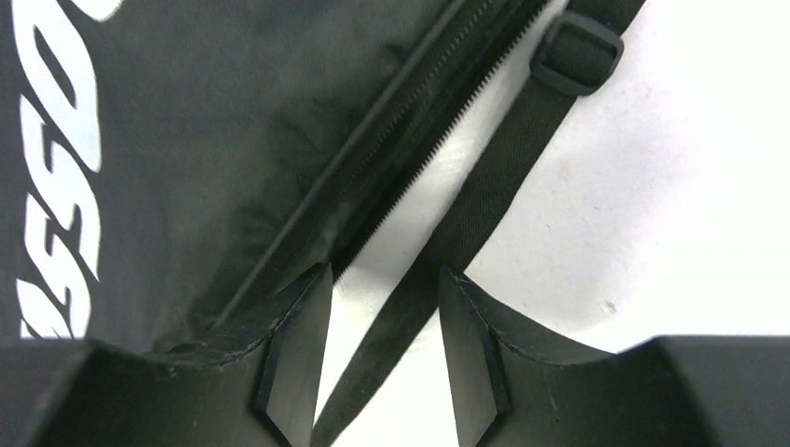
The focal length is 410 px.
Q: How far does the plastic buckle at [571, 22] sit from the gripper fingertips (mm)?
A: 98 mm
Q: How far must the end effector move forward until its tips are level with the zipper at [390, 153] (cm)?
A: 1.8 cm
